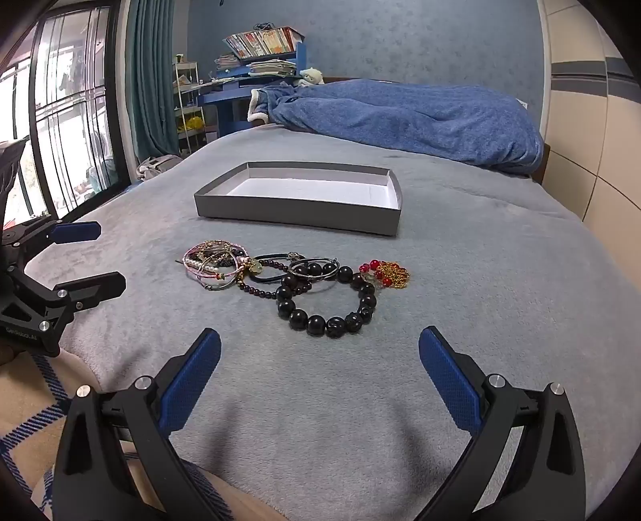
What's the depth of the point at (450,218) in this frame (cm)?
Around 35.2 cm.

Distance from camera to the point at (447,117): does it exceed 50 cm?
Yes.

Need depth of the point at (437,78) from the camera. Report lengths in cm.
Around 124.8 cm.

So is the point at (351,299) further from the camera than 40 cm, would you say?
No.

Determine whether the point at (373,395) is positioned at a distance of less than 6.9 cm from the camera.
No.

